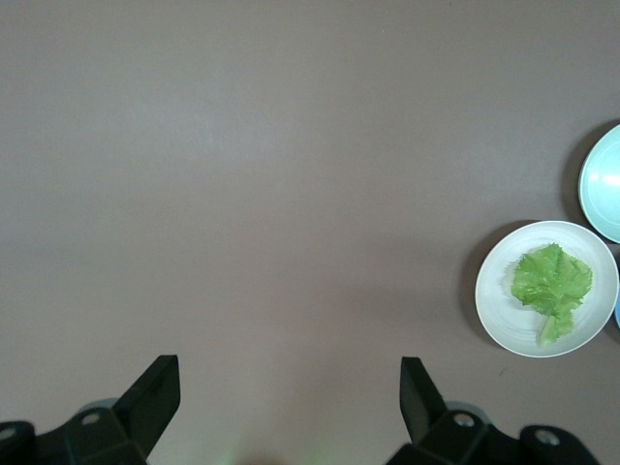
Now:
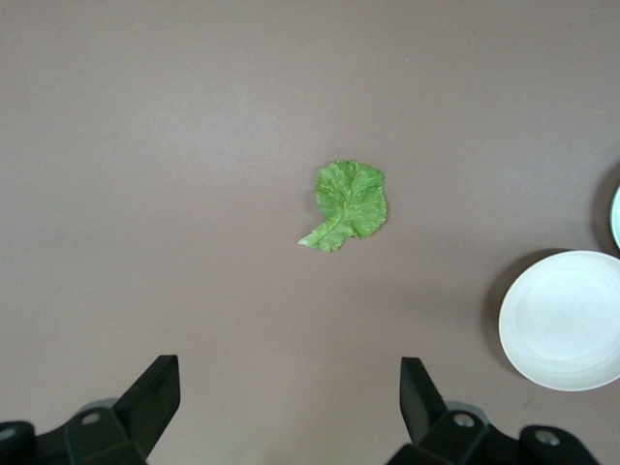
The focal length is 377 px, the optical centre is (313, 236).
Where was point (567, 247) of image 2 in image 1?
[538, 218]
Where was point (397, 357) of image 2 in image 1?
[377, 334]
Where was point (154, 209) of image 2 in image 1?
[122, 188]
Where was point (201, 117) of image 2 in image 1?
[170, 90]
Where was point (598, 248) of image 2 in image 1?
[567, 218]
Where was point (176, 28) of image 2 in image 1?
out of view
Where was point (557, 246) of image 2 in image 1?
[529, 217]
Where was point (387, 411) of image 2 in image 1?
[367, 388]
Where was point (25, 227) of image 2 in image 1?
out of view
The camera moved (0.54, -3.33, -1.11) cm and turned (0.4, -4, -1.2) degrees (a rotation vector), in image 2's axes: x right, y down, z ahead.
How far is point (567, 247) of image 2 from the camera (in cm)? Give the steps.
Same point in image 1: (538, 218)
Lens distortion: small
Without the rotation = (538, 218) rotated by (-0.4, 4, 1.2) degrees = (576, 225)
Parallax in y = 225 - 247 = -22 px
Pixels from centre = 225 - 236 = -11 px
Depth = (focal length * move down - pixels from centre * move ahead) / parallax = (377 * (-3.33) - (-11) * (-1.11)) / (-22) = (-1255.41 - 12.21) / (-22) = -1267.62 / (-22) = 57.6 cm
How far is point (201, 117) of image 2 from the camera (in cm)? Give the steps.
Same point in image 1: (170, 90)
Lens distortion: small
Without the rotation = (170, 90) rotated by (-0.4, 4, 1.2) degrees = (203, 94)
Parallax in y = 94 - 117 = -23 px
Pixels from centre = 94 - 236 = -142 px
Depth = (focal length * move down - pixels from centre * move ahead) / parallax = (377 * (-3.33) - (-142) * (-1.11)) / (-23) = (-1255.41 - 157.62) / (-23) = -1413.03 / (-23) = 61.4 cm
